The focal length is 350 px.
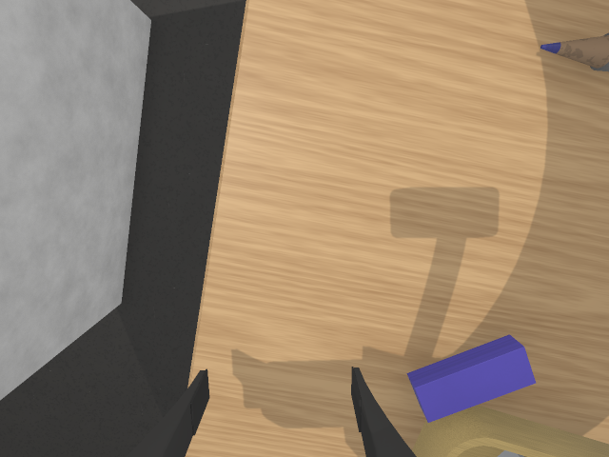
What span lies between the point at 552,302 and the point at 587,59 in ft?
0.43

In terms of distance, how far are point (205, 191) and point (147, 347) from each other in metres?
0.45

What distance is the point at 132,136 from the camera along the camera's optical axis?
80.5 centimetres

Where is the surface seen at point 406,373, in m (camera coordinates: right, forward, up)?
(0.063, 0.216, -0.090)

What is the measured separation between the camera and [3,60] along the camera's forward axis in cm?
43.7

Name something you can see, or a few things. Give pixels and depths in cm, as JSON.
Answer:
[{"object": "block", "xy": [471, 377], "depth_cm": 20.1}]

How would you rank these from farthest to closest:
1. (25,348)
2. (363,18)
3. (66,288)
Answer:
(66,288) > (25,348) > (363,18)

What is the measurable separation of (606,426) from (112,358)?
1.04 meters

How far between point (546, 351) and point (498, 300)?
48 millimetres

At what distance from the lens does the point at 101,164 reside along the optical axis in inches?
27.50

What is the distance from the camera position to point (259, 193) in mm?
194

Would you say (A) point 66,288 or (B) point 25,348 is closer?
(B) point 25,348

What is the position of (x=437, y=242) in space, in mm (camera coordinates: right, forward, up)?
(76, 200, -8)

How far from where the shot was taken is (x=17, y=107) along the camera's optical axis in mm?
472

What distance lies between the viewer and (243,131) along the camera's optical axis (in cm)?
18.7

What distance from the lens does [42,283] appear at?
0.59 metres

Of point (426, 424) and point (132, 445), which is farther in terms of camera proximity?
point (132, 445)

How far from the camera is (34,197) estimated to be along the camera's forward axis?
0.54m
